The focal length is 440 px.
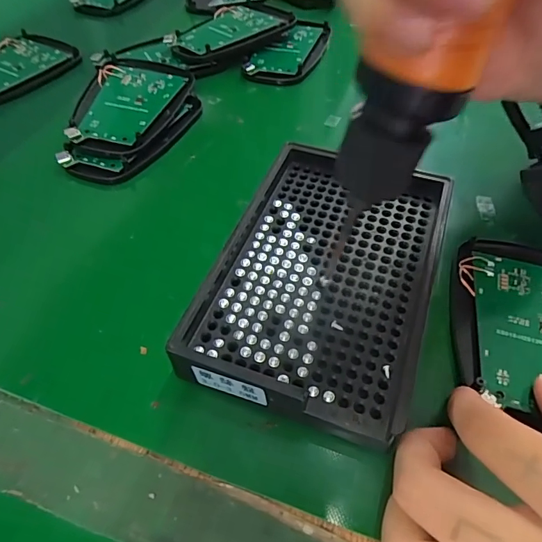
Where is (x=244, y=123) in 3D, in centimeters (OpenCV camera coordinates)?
(-1.8, -9.9, 29.4)

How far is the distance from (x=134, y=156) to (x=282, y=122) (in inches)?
3.93

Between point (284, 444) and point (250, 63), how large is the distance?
10.65 inches

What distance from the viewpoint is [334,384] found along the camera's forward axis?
0.167 meters

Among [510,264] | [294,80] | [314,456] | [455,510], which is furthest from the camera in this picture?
[294,80]

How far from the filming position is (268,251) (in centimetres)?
20.7

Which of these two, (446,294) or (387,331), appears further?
(446,294)

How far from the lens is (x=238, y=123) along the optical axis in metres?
0.295

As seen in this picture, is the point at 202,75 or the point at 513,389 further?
the point at 202,75

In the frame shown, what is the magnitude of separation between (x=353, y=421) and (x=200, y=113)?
0.746ft

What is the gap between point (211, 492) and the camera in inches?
6.19

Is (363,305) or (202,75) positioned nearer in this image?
(363,305)

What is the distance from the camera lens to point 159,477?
16.0 cm

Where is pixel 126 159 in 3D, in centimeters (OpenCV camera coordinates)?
(-8.6, -6.6, 26.2)

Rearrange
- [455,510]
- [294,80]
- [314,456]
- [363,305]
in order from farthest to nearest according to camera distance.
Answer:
1. [294,80]
2. [363,305]
3. [314,456]
4. [455,510]

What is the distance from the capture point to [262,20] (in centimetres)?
35.0

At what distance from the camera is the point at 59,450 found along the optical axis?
0.166 meters

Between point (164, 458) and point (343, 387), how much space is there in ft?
0.237

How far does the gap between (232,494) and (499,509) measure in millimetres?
86

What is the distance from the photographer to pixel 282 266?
7.95 inches

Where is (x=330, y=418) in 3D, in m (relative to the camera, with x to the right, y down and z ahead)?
(0.021, 0.053, 0.159)

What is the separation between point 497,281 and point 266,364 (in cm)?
11.7

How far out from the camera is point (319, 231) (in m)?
0.214
